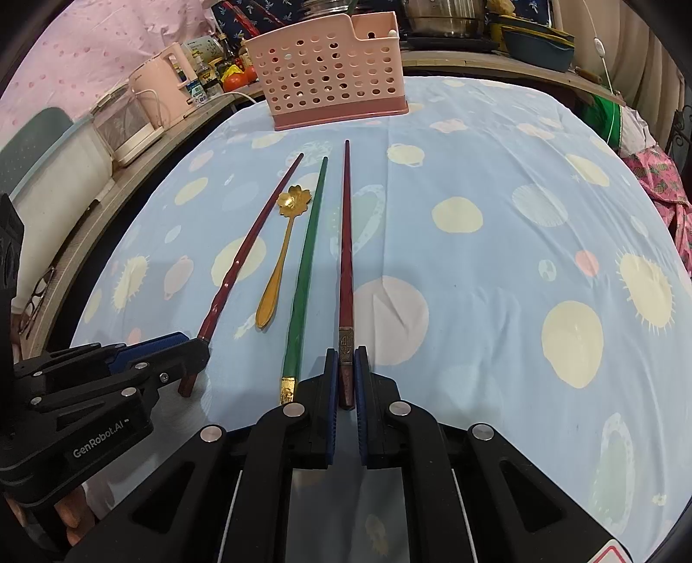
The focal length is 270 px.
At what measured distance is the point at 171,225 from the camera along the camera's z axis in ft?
0.801

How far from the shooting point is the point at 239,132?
0.349 meters

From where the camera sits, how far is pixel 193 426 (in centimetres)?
12.0

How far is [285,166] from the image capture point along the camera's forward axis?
9.51 inches

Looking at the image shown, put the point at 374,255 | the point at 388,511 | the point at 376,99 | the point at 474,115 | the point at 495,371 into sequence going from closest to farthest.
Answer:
the point at 388,511 → the point at 495,371 → the point at 374,255 → the point at 474,115 → the point at 376,99

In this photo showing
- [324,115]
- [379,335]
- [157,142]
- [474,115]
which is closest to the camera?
[379,335]

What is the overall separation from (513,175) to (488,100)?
0.223 metres

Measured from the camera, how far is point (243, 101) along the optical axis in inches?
21.65

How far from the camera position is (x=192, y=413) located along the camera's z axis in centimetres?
12.5

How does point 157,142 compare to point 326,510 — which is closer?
point 326,510

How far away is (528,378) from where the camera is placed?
0.325ft

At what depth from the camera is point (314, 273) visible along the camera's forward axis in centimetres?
15.9

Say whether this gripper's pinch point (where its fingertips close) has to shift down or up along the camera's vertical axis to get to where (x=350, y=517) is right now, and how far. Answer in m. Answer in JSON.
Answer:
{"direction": "down", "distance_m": 0.059}

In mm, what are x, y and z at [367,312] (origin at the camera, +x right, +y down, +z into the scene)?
(10, 11, 138)

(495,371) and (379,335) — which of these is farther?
(379,335)

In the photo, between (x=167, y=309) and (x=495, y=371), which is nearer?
(x=495, y=371)

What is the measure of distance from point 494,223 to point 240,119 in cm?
48.0

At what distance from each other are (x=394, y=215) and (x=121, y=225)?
42.4cm

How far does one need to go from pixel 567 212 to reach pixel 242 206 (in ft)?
0.881

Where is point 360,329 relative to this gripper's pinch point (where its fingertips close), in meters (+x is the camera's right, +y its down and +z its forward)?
(0.005, -0.017, 0.005)

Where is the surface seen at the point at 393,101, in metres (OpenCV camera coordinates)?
(0.056, -0.233, 0.267)

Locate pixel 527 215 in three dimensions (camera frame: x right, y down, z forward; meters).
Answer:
(0.122, -0.051, 0.148)

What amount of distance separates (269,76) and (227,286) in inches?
11.01

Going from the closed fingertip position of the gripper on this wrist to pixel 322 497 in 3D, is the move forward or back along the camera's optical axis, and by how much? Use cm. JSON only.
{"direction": "back", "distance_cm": 3.8}

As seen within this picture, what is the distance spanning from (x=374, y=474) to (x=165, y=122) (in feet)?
2.818

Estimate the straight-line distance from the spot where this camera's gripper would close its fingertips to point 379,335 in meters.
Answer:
0.021

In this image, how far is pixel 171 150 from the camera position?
1.237 ft
